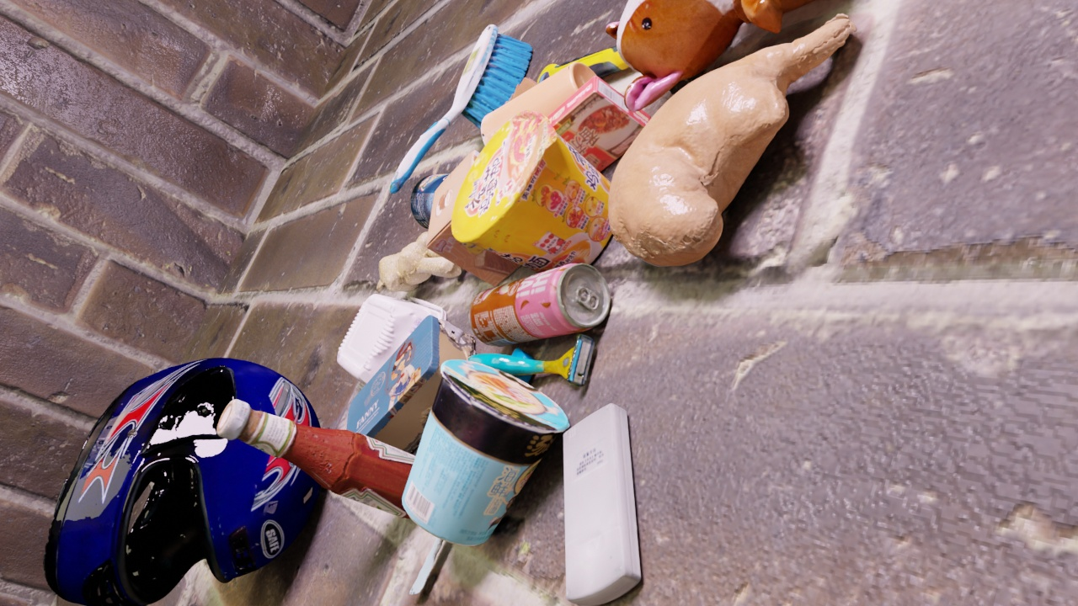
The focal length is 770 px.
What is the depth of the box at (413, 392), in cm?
82.5
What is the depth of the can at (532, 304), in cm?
69.1
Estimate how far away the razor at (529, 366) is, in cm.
66.7
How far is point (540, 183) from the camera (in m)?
0.66
